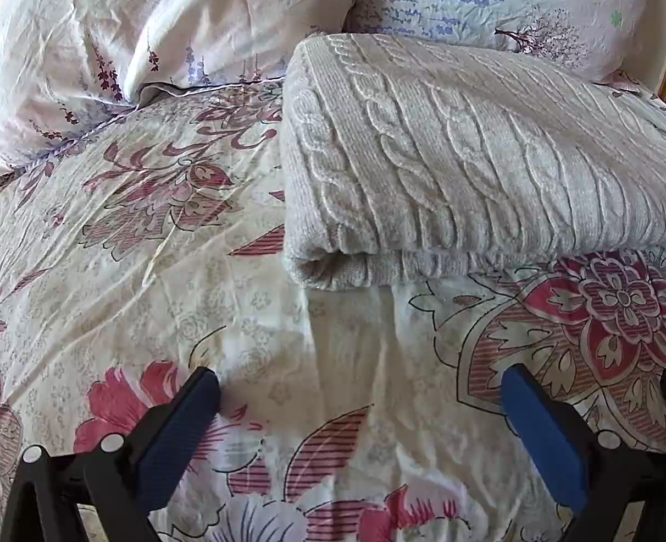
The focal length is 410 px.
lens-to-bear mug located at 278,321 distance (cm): Not in frame
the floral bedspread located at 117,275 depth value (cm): 18
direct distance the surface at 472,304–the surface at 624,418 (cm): 8
